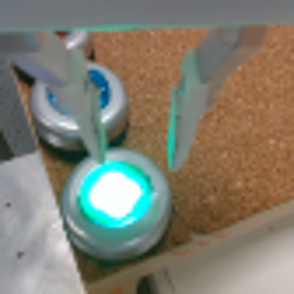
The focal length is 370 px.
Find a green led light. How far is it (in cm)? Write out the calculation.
Pixel: (113, 194)
Endpoints: (78, 194), (148, 194)
Size in pixels = 148 - 78 = 70 px
Actual size ≈ 4.1 cm
Depth = focal length × actual size / size in pixels = 370 × 4.1 / 70 = 21.7 cm
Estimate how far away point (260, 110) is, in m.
0.30
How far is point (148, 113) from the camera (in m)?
0.29
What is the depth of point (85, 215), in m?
0.21
